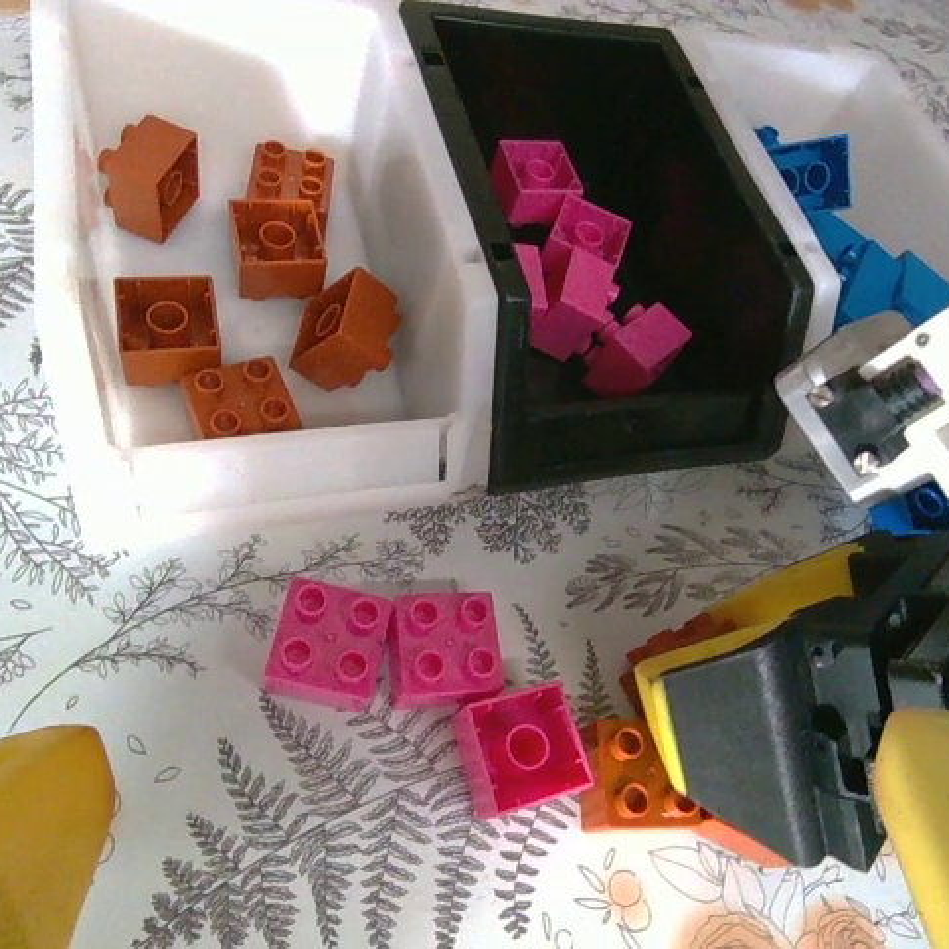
1. If the blue brick @ <926, 291> were nudged slightly to the right in the image, would the gap between it and the pink brick @ <520, 750> in the photo shrink?
no
2. Would denying that the blue brick @ <926, 291> is to the right of the pink brick @ <520, 750> be a mistake?
yes
3. With y growing downward, would a filter keeping objects whose y is smaller than the y of the blue brick @ <926, 291> keep the pink brick @ <520, 750>?
no
4. Trimming the image upward from its lower edge, which of the blue brick @ <926, 291> or the pink brick @ <520, 750> is the last to be trimmed off?
the blue brick
